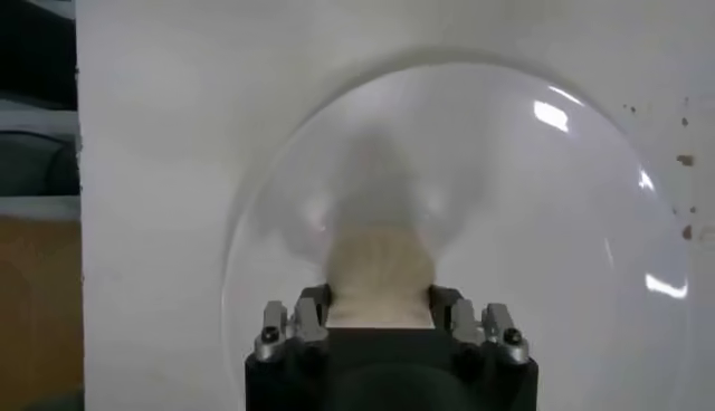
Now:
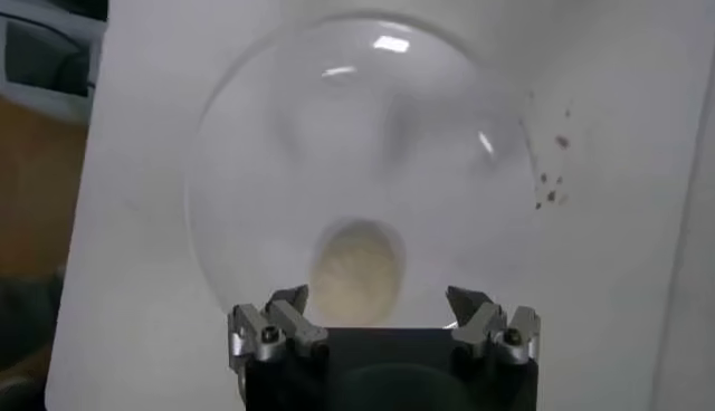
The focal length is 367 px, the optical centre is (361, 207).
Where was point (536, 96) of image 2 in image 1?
[640, 111]
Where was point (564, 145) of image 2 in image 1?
[688, 164]
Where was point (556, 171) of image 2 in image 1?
[688, 199]
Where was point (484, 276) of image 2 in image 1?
[630, 359]
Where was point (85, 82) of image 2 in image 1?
[74, 177]
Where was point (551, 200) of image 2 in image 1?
[687, 238]
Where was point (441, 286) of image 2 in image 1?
[575, 382]
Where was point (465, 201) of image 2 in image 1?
[582, 266]
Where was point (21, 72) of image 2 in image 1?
[10, 182]
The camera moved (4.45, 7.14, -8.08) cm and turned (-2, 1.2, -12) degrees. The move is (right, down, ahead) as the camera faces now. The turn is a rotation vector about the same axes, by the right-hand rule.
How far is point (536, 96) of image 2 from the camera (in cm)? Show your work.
Same point in image 1: (640, 111)
Lens distortion: small
Without the rotation = (640, 111) rotated by (2, -1.2, 12) degrees = (645, 158)
Disparity in x = 645 - 536 = 109 px
Pixels from centre = 645 - 361 = 284 px
Depth = (focal length · move right - pixels from centre · move ahead) / disparity = (367 · 4.45 - 284 · (-8.08)) / 109 = (1633.15 - (-2294.72)) / 109 = 3927.87 / 109 = 36.0 cm
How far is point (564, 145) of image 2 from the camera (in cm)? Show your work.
Same point in image 1: (688, 164)
Lens distortion: small
Without the rotation = (688, 164) rotated by (2, -1.2, 12) degrees = (678, 219)
Disparity in x = 678 - 564 = 114 px
Pixels from centre = 678 - 361 = 317 px
Depth = (focal length · move right - pixels from centre · move ahead) / disparity = (367 · 4.45 - 317 · (-8.08)) / 114 = (1633.15 - (-2561.36)) / 114 = 4194.51 / 114 = 36.8 cm
